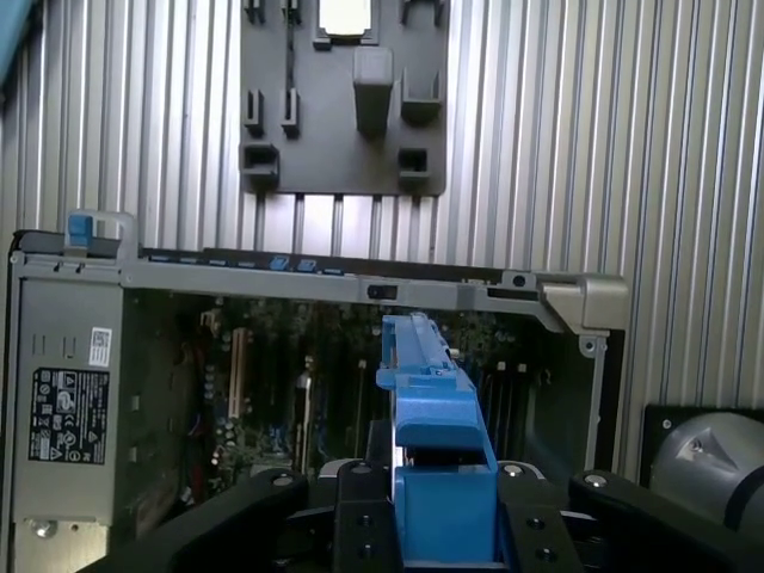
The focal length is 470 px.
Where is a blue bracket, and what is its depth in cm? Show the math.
Pixel: (444, 501)
Opposite edges: (395, 445), (486, 432)
Size in pixels = sqrt((486 - 395)**2 + (445 - 432)**2) = 92 px
Actual size ~ 2.1 cm
Depth = focal length * actual size / size in pixels = 470 * 2.1 / 92 = 10.7 cm
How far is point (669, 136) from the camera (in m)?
0.487
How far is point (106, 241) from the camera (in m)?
0.335
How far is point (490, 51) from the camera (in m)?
0.479
